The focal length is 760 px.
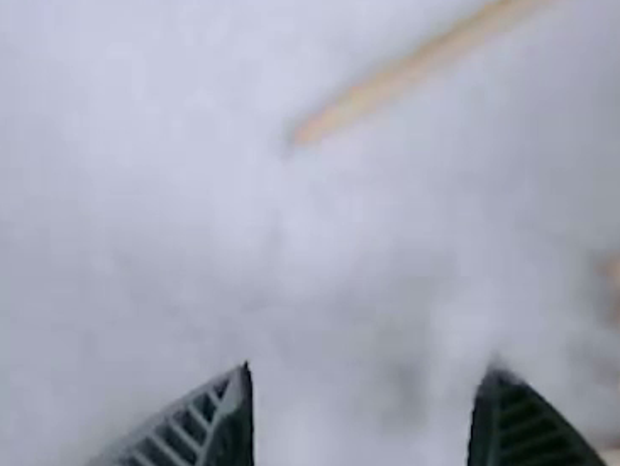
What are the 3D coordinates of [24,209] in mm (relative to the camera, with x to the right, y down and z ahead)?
(-54, -4, 144)

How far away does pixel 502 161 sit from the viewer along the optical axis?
0.142m

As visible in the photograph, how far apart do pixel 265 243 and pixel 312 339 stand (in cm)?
2.0

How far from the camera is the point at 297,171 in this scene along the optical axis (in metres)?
0.143

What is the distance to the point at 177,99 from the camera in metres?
0.145

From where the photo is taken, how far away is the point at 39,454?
141 mm

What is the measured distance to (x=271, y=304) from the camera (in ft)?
0.464

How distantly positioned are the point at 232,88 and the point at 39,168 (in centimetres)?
4.0

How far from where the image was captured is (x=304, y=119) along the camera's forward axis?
5.64 inches

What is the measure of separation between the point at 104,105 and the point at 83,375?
0.167ft

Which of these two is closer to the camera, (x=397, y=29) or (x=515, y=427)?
(x=515, y=427)

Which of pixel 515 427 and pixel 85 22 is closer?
pixel 515 427

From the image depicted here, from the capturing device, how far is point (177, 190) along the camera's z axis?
0.471ft

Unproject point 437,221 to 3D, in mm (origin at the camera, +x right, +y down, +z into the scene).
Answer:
(24, -2, 141)

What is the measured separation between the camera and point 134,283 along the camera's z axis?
0.143 m

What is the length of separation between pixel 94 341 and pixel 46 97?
0.047 metres

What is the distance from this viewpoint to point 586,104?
14.2 centimetres

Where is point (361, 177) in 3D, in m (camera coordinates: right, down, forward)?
(0.010, -0.010, 0.142)

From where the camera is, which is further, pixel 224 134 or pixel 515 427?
pixel 224 134

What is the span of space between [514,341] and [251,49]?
73 mm

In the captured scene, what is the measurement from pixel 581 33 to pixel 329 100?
0.048 m
